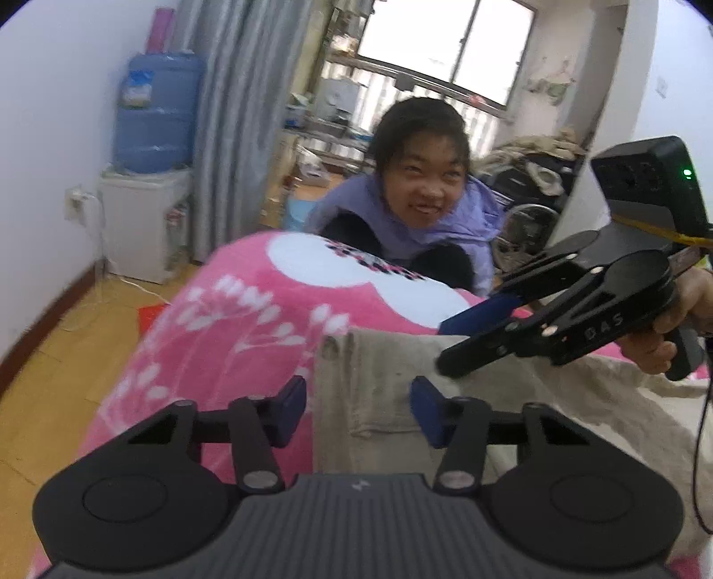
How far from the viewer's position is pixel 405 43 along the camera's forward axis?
2.125 meters

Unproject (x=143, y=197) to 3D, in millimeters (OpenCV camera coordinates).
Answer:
(-643, -321, 800)

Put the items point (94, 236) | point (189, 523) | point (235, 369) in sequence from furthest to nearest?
point (94, 236), point (235, 369), point (189, 523)

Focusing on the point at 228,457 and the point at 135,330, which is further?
the point at 135,330

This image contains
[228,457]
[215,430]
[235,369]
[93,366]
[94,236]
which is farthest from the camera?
[94,236]

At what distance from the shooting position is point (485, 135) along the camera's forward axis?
2.435 meters

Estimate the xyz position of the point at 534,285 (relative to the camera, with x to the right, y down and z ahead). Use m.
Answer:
(0.122, -0.014, 0.208)

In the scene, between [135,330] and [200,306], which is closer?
[200,306]

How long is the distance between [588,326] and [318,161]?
2.511 metres

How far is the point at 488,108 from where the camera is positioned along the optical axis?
2.294 meters

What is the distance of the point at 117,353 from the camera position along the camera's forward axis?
2.315 feet

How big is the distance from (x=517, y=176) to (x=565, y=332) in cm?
172.8

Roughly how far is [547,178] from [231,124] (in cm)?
149.0

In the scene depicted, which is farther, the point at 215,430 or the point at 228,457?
the point at 228,457

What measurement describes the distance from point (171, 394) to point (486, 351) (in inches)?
6.91

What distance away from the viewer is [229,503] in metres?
0.052

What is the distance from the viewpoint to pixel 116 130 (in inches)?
28.13

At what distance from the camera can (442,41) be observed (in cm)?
208.4

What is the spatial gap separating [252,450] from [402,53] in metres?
3.040

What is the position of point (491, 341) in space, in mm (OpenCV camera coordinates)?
(73, 20, 171)

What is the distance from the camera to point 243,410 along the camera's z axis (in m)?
0.088

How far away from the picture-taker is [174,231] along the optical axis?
957mm

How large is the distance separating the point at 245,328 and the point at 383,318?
0.103 meters
